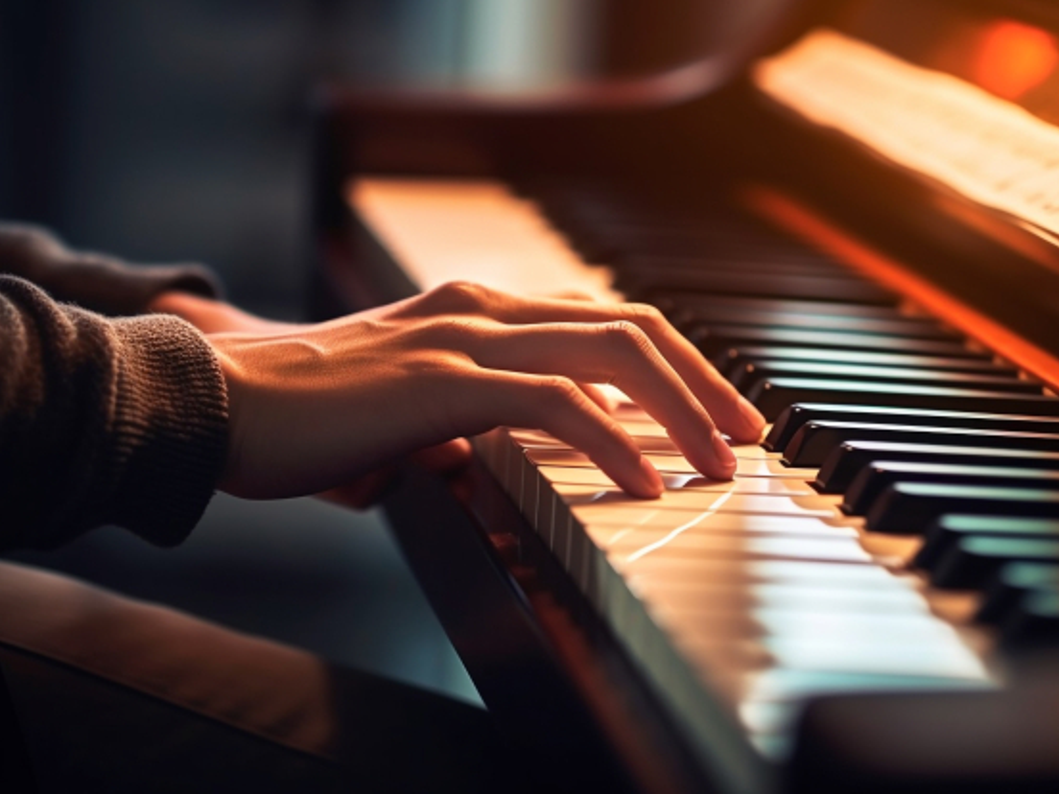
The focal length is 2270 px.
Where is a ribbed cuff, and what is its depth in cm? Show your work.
Pixel: (165, 428)
Opposite edges: (164, 545), (167, 317)
Apparent span = √((167 − 164)² + (545 − 317)²) = 228 px
Physical span ≈ 6.8 cm
Depth = focal length × physical span / apparent span = 2270 × 6.8 / 228 = 67.7 cm
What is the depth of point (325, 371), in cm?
70.5
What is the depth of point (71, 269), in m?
0.938
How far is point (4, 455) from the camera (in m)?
0.651
